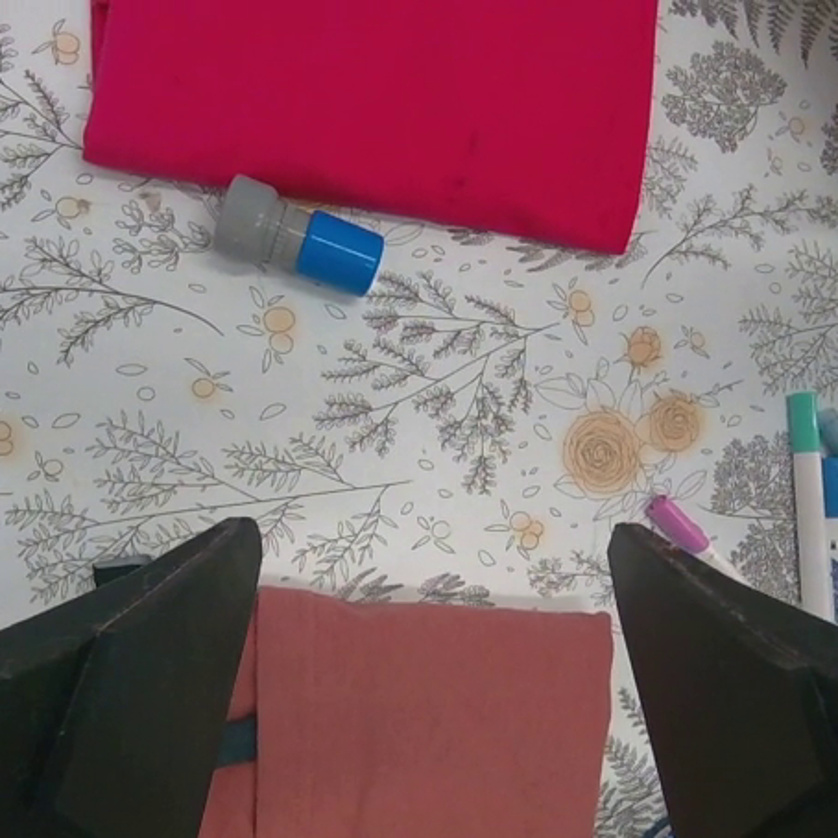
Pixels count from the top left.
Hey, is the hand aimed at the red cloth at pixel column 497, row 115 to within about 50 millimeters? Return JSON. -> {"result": true}
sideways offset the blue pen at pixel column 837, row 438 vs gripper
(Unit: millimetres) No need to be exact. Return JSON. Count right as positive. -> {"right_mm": 199}
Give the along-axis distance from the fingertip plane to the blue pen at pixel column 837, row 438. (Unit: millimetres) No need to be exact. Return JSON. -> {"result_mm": 154}
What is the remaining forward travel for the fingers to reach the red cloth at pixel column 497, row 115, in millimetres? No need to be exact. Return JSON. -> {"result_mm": 236}
